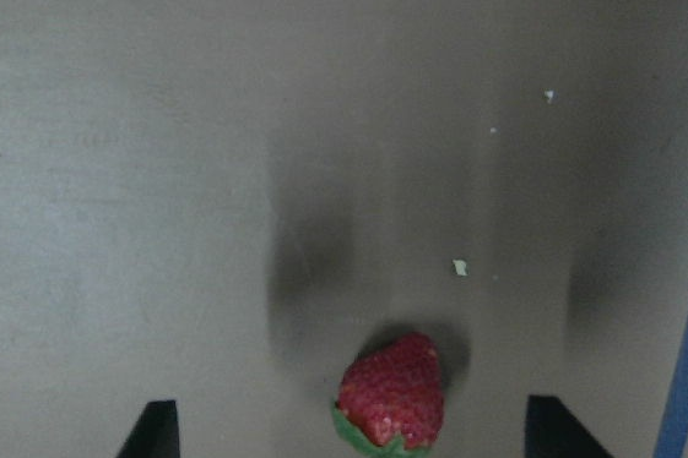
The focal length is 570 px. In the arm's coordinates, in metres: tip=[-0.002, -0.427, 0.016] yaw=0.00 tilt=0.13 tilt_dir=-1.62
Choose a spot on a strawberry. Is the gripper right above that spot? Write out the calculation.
Strawberry: pixel (386, 413)
Spot straight below the gripper: (349, 412)
Offset right in the image: about 0.010 m
Offset up in the image: about 0.002 m
Image right, in the arm's axes = (cos(yaw), sin(yaw)) = (cos(0.00), sin(0.00)) = (1.000, 0.000)
Image up, in the arm's axes = (-sin(yaw), cos(yaw)) = (0.000, 1.000)
Move = offset right * image right + offset up * image up = 0.010 * (1.000, 0.000) + 0.002 * (0.000, 1.000) = (0.010, 0.002) m
Goal = tip + move = (-0.002, -0.427) + (0.010, 0.002) = (0.008, -0.425) m
Length of the move = sqrt(0.010^2 + 0.002^2) = 0.010 m
Lined up (within 0.02 m)? 0.010 < 0.02, so yes
